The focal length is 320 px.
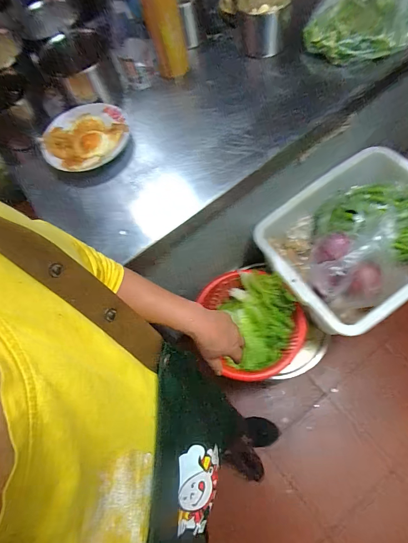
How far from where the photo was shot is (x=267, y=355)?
893 mm

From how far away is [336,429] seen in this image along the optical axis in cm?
123.6

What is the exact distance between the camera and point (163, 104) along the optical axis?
0.771 metres

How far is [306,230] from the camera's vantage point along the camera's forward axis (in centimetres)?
103.9

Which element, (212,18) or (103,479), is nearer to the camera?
(103,479)

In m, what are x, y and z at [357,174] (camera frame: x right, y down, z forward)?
(0.463, -0.295, 0.974)

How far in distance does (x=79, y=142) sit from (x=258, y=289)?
1.963 ft

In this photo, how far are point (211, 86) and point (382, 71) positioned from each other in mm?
396

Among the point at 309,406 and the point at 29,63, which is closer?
the point at 29,63

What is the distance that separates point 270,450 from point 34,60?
55.11 inches

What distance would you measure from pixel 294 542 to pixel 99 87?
5.050ft

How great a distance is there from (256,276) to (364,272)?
285 mm

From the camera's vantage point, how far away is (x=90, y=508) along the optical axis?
0.665ft

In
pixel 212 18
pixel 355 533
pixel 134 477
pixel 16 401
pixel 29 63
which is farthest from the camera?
pixel 355 533

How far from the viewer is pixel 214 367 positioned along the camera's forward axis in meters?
0.542

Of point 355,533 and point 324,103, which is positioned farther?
point 355,533

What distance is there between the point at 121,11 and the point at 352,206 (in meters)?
0.750

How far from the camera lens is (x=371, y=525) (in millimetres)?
1094

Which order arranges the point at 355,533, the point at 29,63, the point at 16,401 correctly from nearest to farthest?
the point at 16,401, the point at 29,63, the point at 355,533

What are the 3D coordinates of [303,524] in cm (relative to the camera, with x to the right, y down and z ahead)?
(34.8, 88.6, 112.6)

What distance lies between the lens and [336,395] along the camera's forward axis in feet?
4.167

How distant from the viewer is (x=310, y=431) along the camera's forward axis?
4.062ft

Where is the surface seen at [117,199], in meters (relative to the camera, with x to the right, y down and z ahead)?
(-0.191, -0.158, 0.707)
